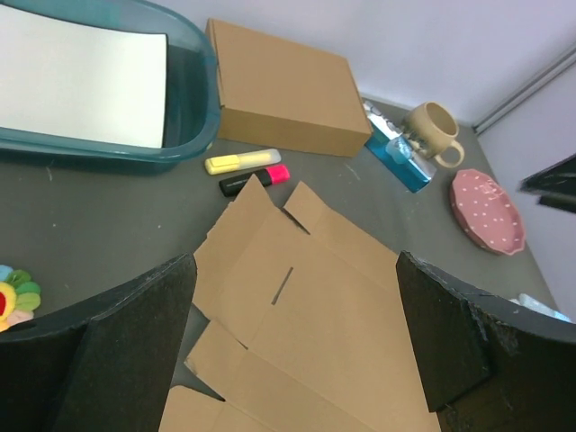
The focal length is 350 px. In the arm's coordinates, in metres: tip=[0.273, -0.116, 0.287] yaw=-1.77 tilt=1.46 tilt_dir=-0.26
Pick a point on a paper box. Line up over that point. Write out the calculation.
Paper box: at (304, 346)
Where the gripper would land: (179, 366)
Gap right in the image ≈ 0.142 m
Gap up in the image ≈ 0.034 m
Image right, in the arm's axes = (cos(yaw), sin(yaw)) = (cos(-1.77), sin(-1.77)) = (-0.198, -0.980)
Image up, in the arm's axes = (-sin(yaw), cos(yaw)) = (0.980, -0.198)
Move = gap right * image right + gap up * image up = 0.142 * (-0.198, -0.980) + 0.034 * (0.980, -0.198) = (0.005, -0.146) m
Goal = tip + move = (0.273, -0.116) + (0.005, -0.146) = (0.278, -0.262) m
Distance to move = sqrt(0.005^2 + (-0.146)^2) = 0.146 m
Lined up before the move (within 0.02 m)? 0.146 >= 0.02, so no
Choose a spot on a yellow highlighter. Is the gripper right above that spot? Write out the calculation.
Yellow highlighter: at (232, 162)
Where the gripper would land: (179, 366)
Gap right in the image ≈ 0.021 m
Gap up in the image ≈ 0.261 m
Image right, in the arm's axes = (cos(yaw), sin(yaw)) = (cos(-1.77), sin(-1.77)) = (-0.198, -0.980)
Image up, in the arm's axes = (-sin(yaw), cos(yaw)) = (0.980, -0.198)
Move = gap right * image right + gap up * image up = 0.021 * (-0.198, -0.980) + 0.261 * (0.980, -0.198) = (0.252, -0.072) m
Goal = tip + move = (0.273, -0.116) + (0.252, -0.072) = (0.525, -0.188) m
Distance to move = sqrt(0.252^2 + (-0.072)^2) = 0.262 m
Lined up (within 0.02 m)? 0.262 >= 0.02, so no
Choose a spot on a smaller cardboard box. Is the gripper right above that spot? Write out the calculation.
Smaller cardboard box: at (289, 94)
Where the gripper would land: (179, 366)
Gap right in the image ≈ 0.082 m
Gap up in the image ≈ 0.383 m
Image right, in the arm's axes = (cos(yaw), sin(yaw)) = (cos(-1.77), sin(-1.77)) = (-0.198, -0.980)
Image up, in the arm's axes = (-sin(yaw), cos(yaw)) = (0.980, -0.198)
Move = gap right * image right + gap up * image up = 0.082 * (-0.198, -0.980) + 0.383 * (0.980, -0.198) = (0.359, -0.156) m
Goal = tip + move = (0.273, -0.116) + (0.359, -0.156) = (0.632, -0.272) m
Distance to move = sqrt(0.359^2 + (-0.156)^2) = 0.391 m
Lined up (within 0.02 m)? 0.391 >= 0.02, so no
